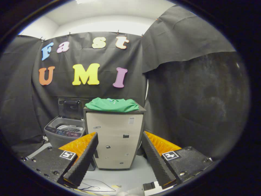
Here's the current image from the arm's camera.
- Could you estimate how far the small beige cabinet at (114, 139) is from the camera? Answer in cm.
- 53.6 cm
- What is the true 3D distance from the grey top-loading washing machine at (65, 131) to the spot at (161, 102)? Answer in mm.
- 948 mm
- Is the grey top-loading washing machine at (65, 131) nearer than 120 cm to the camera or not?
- yes
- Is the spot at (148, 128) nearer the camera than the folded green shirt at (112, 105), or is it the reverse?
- the folded green shirt at (112, 105)
